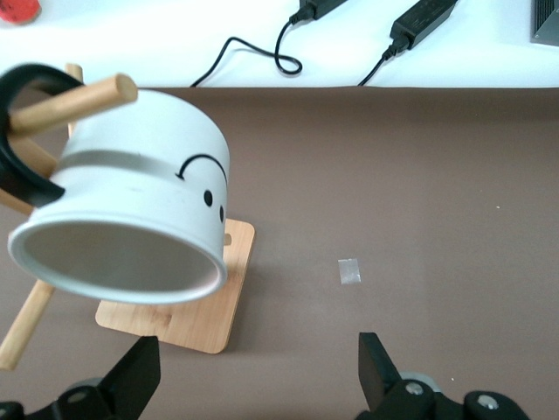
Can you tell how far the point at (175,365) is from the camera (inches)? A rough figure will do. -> 15
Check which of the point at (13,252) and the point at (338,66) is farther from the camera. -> point at (338,66)
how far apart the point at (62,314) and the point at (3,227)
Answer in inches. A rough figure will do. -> 6
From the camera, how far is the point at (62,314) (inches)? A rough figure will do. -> 16
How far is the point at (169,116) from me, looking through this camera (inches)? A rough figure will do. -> 7
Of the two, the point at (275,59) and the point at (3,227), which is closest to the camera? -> point at (3,227)
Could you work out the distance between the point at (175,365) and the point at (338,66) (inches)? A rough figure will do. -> 19
